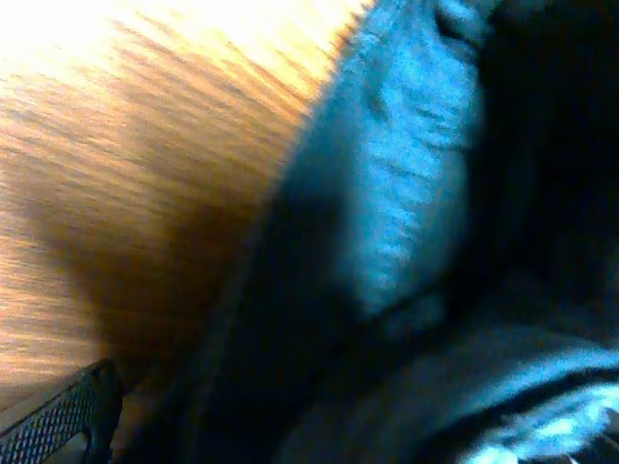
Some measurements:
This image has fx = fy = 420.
Measured from the camera, the spot at (271, 383) is 119 mm away.
Measured from the camera, the spot at (139, 418) is 107 mm away.
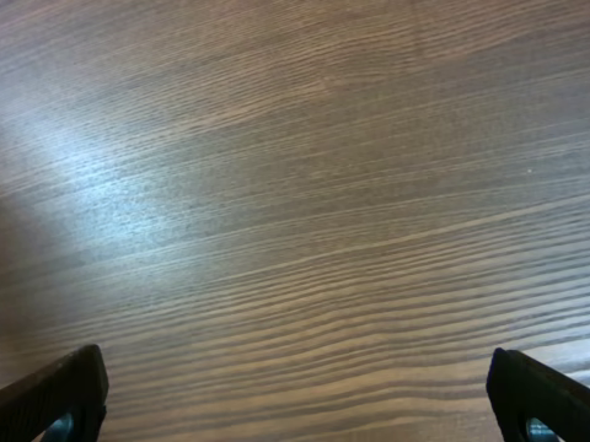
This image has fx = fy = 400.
Measured from the camera, the spot at (70, 52) is 337 mm away.
Measured from the camera, the spot at (101, 53) is 333 mm away.
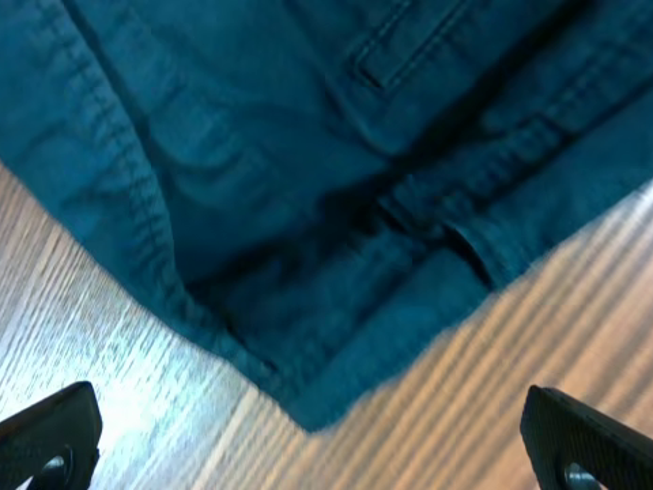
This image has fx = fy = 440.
Measured from the camera, the spot at (7, 263) is 155 mm away.
Measured from the camera, the spot at (52, 403) is 79 mm away.
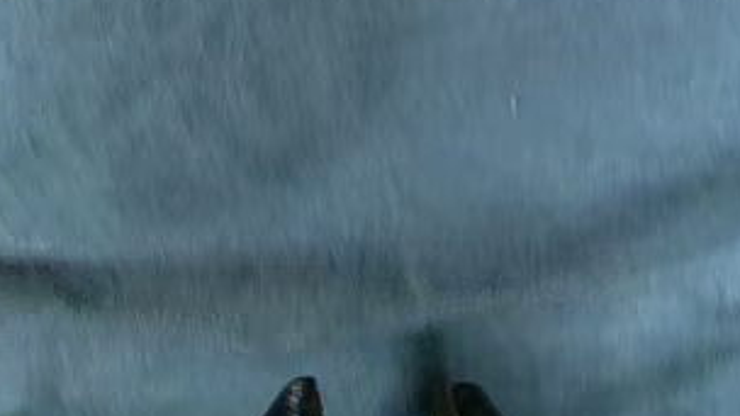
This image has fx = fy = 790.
Measured from the camera, the spot at (451, 288) is 128 mm away.
Measured from the camera, the spot at (64, 10) is 135 mm away.
